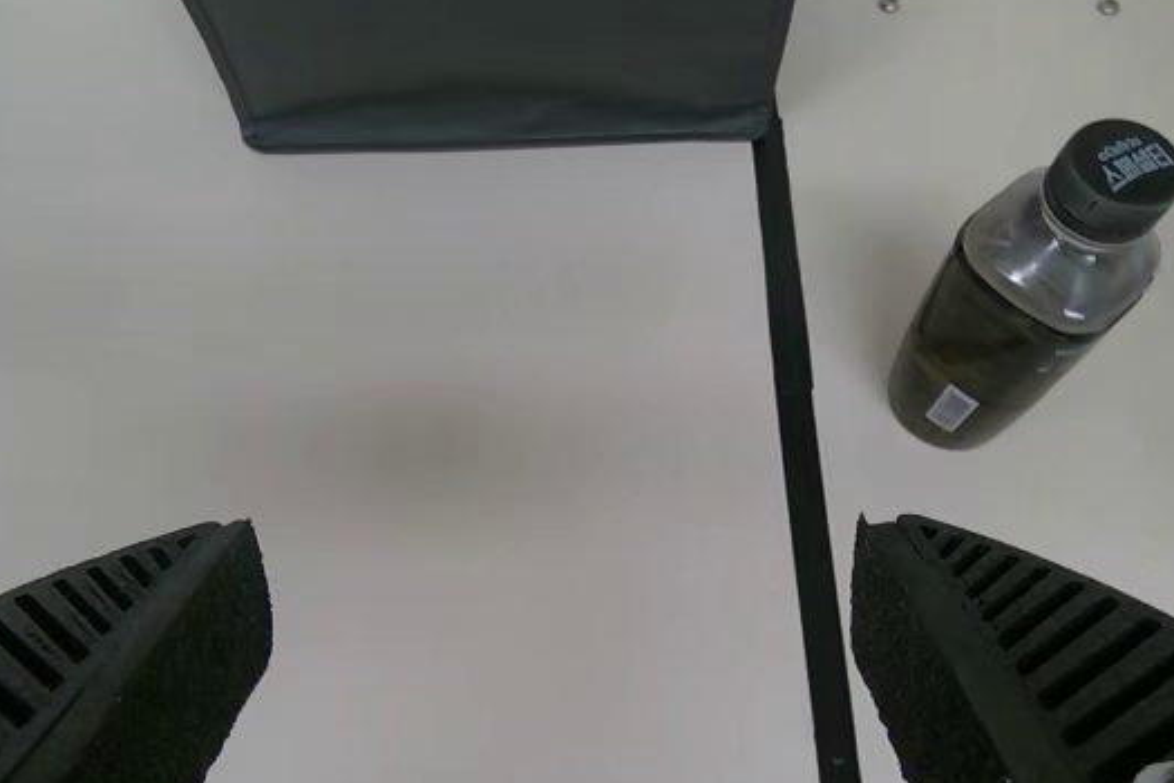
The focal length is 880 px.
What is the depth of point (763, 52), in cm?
45.2
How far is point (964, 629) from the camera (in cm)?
8.9
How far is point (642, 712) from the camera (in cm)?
37.5
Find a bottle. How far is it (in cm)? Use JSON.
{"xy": [1052, 262], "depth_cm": 31.2}
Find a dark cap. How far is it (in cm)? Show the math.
Position in the image: (1110, 184)
Edge pixels: (1076, 231), (1151, 130)
Size in the image = √((1151 - 1076)² + (231 - 130)²) = 126 px
Physical size ≈ 4.1 cm
Depth = focal length · physical size / size in the image = 880 · 4.1 / 126 = 28.6 cm
